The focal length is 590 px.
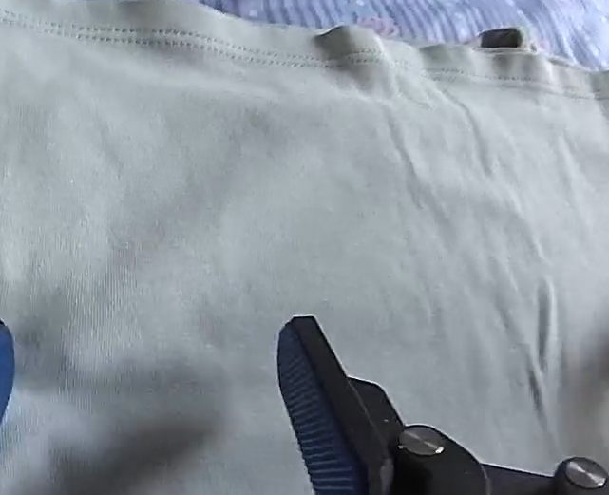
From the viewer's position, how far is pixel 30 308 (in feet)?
0.392

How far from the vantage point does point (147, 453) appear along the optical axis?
0.120 metres

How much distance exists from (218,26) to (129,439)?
139 mm

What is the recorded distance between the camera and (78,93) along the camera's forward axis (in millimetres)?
157

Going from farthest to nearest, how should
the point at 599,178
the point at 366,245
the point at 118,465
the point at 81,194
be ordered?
the point at 599,178
the point at 366,245
the point at 81,194
the point at 118,465

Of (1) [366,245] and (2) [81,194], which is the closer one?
(2) [81,194]

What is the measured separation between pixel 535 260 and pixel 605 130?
4.24 inches

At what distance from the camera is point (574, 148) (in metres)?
0.226

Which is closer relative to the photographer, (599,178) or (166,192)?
(166,192)

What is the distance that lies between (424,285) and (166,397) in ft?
0.253

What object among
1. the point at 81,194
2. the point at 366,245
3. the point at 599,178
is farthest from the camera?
the point at 599,178

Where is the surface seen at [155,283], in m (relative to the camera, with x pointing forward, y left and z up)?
(0.138, 0.036, -0.009)

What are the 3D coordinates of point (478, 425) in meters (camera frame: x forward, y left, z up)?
(0.156, -0.051, -0.050)

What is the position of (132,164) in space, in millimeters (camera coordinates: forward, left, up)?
(152, 46, 22)

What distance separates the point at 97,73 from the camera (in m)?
0.164

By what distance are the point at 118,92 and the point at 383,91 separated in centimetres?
9.5

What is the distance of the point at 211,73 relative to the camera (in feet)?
0.590

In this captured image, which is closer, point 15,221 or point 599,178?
point 15,221

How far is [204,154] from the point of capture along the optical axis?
6.36 inches

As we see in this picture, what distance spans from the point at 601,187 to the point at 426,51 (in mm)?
93

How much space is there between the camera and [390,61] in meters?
0.217

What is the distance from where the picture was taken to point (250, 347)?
0.457ft
